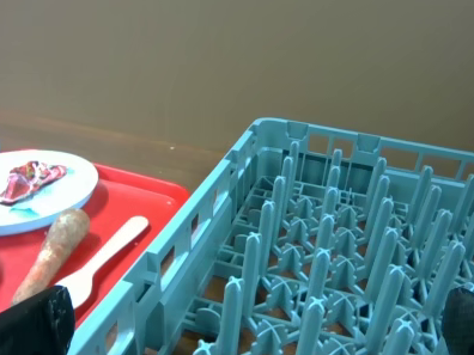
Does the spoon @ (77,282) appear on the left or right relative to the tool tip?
left
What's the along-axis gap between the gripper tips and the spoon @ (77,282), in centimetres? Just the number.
18.9
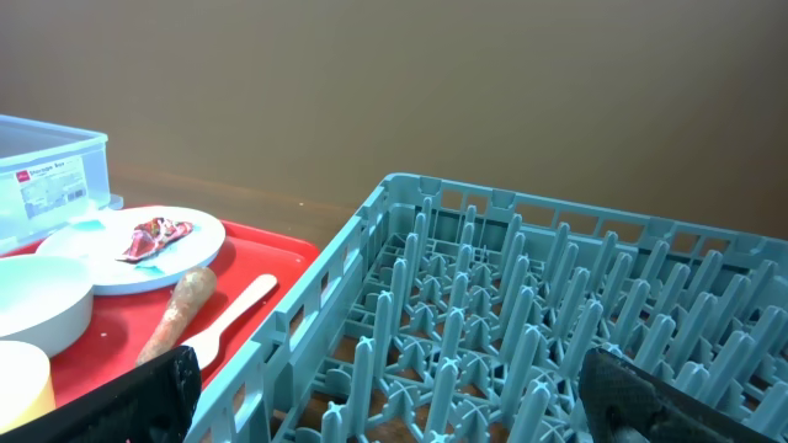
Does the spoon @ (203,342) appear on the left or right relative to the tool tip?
left
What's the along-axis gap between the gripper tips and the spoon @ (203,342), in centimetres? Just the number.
18.9
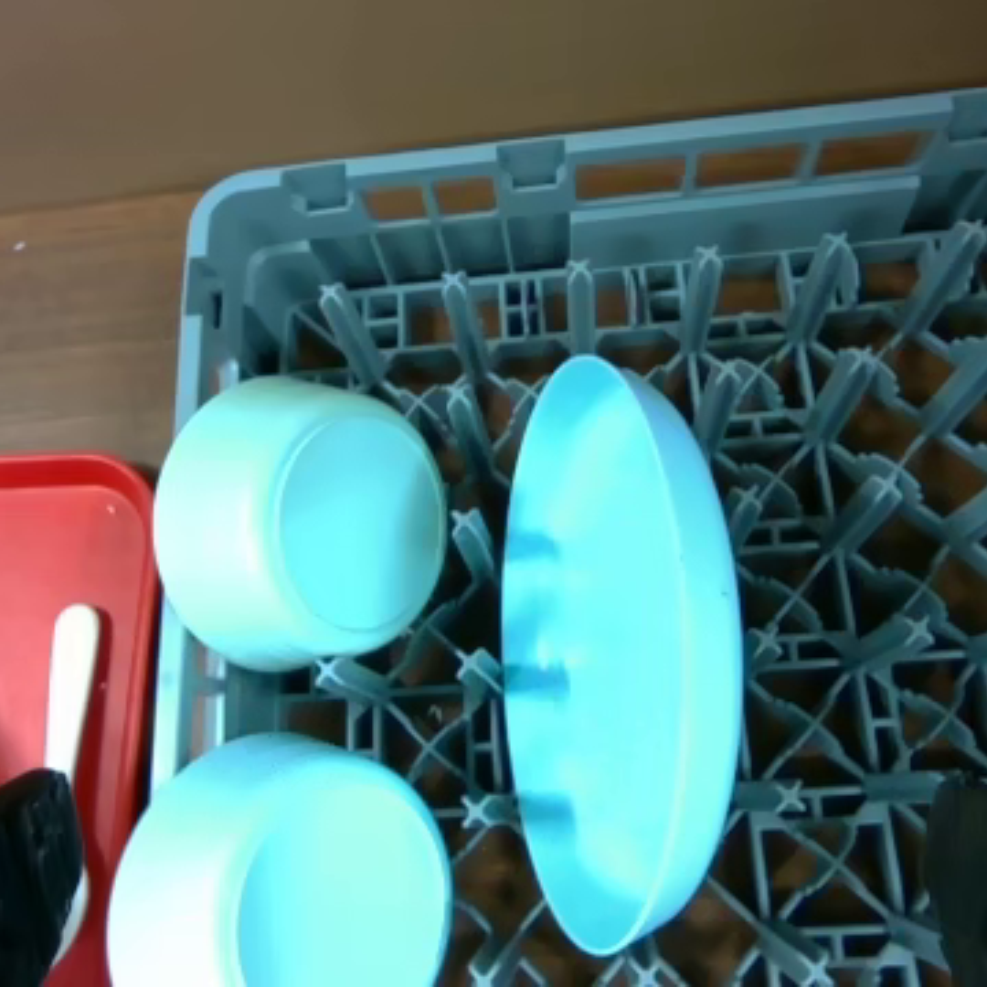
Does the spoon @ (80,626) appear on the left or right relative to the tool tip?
left
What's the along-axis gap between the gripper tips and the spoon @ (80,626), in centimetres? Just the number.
28.6
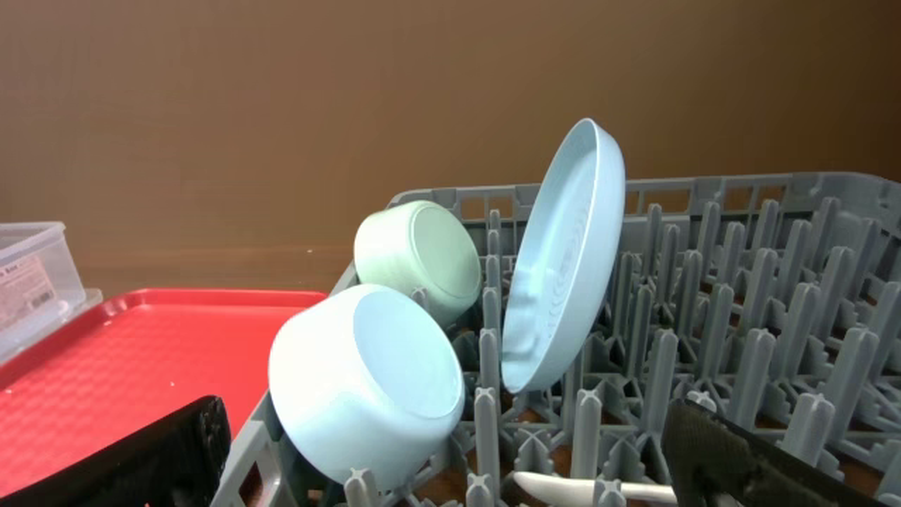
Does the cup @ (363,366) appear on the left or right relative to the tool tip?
left
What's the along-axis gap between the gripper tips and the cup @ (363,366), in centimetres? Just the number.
11.0
